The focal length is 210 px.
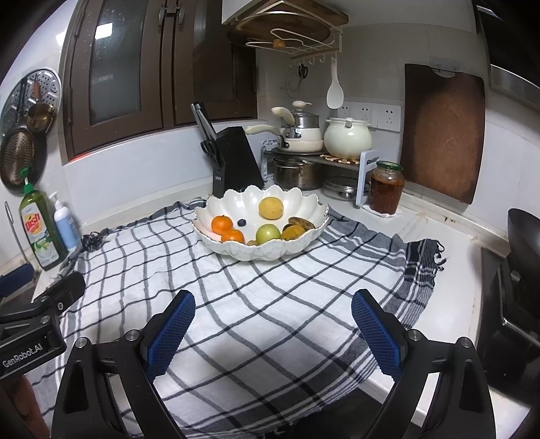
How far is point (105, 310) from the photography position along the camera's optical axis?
0.845 ft

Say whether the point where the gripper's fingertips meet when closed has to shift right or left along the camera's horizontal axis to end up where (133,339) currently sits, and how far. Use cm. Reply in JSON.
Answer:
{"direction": "left", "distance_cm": 5.8}

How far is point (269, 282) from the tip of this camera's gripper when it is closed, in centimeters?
21.2

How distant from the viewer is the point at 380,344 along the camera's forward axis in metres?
0.071

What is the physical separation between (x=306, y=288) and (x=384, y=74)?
0.706 m

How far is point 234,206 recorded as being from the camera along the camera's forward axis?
529 mm

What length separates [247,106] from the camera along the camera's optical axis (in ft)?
2.480

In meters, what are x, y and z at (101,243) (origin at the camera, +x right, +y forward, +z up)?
(-0.476, 0.434, -0.032)

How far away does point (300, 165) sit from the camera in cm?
67.2

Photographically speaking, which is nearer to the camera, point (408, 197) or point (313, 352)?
point (313, 352)

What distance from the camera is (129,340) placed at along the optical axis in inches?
2.43

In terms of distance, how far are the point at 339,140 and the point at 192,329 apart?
60.5 centimetres

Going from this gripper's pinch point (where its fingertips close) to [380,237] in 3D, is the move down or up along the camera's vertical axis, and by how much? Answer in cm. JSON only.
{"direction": "up", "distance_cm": 2.5}

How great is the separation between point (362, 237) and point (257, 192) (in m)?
0.293

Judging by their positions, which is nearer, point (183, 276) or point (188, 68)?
point (183, 276)

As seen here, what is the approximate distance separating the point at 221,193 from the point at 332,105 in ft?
1.565

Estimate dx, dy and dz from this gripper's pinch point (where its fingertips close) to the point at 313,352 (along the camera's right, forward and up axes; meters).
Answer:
(0.050, 0.098, -0.114)

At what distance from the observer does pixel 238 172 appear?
0.647m

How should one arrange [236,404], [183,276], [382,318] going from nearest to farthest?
[382,318], [236,404], [183,276]

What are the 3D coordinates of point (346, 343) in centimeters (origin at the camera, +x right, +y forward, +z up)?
(9.4, 22.7, -14.2)

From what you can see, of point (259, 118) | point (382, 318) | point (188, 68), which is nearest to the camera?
point (382, 318)

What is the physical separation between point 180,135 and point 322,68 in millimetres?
546

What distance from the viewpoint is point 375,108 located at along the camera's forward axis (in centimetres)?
55.5

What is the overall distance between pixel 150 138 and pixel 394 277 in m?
0.734

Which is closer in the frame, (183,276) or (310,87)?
(183,276)

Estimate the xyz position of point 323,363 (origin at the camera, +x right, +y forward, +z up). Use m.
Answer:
(0.061, 0.214, -0.161)

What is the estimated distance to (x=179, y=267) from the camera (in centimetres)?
36.9
